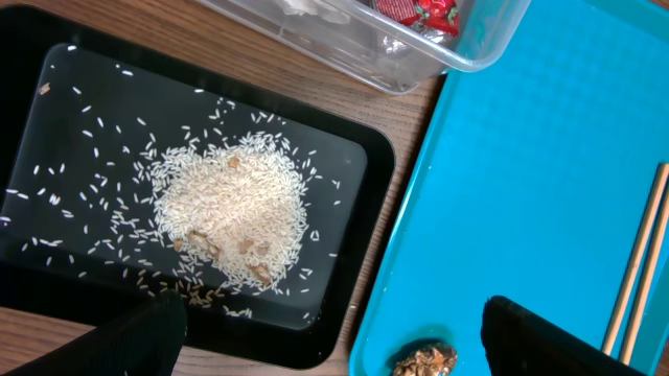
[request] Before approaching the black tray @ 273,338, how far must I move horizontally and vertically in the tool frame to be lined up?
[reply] left: 50 mm, down: 157 mm
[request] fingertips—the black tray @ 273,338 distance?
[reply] roughly 205 mm
